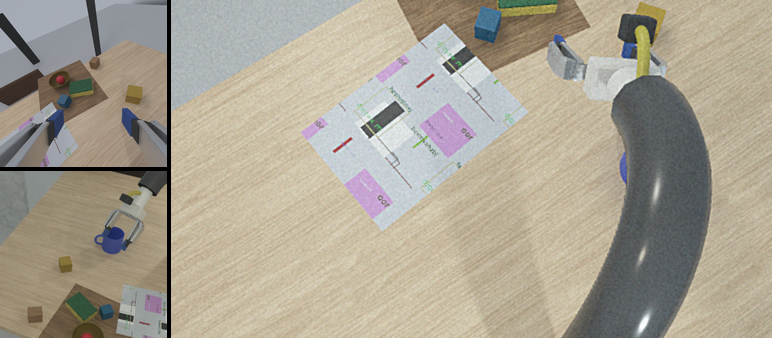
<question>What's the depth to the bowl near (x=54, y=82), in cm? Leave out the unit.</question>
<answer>45.4</answer>
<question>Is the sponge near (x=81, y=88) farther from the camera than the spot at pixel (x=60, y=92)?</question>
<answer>no</answer>
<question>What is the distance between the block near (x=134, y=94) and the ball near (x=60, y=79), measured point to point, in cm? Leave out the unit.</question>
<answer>30.9</answer>
